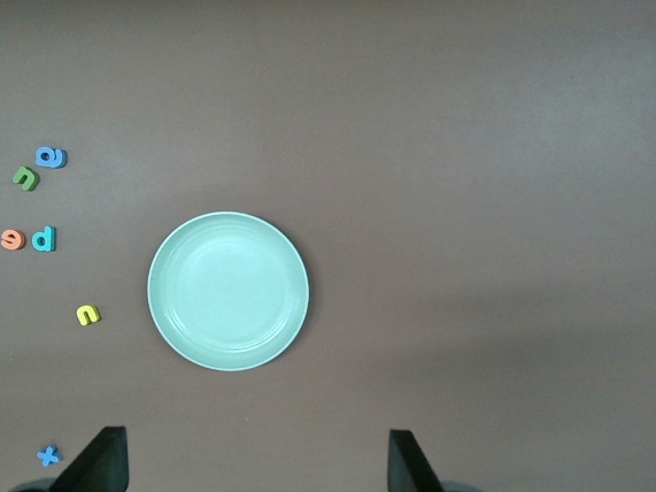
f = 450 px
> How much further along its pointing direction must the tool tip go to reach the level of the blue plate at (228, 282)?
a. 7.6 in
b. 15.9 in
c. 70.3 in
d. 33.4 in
b.
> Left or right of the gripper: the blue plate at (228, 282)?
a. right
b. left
b.
